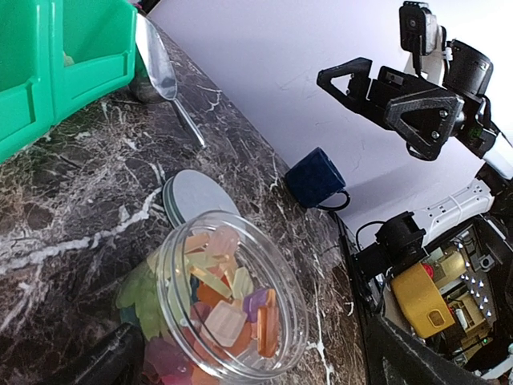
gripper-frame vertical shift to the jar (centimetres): up: 0.2
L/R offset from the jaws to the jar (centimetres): left: 1.7
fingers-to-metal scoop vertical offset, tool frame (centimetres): up: 8.5
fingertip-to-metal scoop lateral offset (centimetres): left: 9.9
